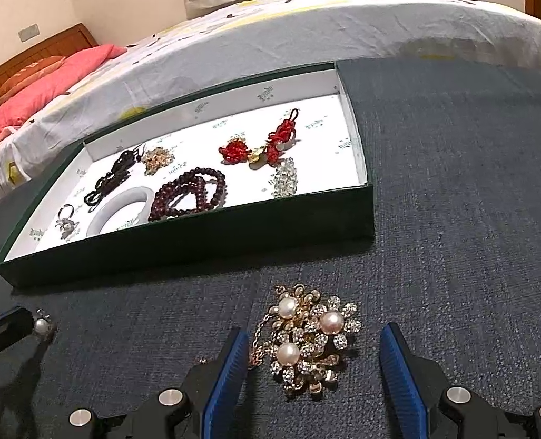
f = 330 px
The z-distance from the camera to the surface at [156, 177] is 28 centimeters.
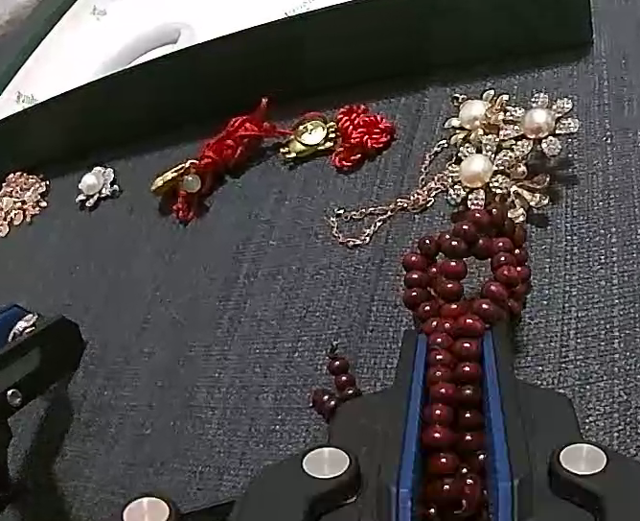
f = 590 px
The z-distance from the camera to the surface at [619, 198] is 14 centimeters.
